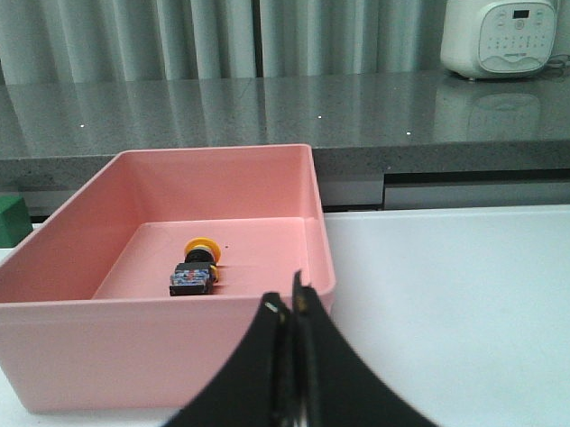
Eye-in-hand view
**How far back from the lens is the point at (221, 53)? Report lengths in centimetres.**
~114.9 centimetres

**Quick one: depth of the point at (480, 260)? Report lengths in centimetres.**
~48.7 centimetres

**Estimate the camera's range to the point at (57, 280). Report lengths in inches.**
~15.3 inches

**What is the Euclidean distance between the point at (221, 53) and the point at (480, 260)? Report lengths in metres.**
~0.894 metres

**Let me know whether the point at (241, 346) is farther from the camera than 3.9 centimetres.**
yes

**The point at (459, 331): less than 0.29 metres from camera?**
no

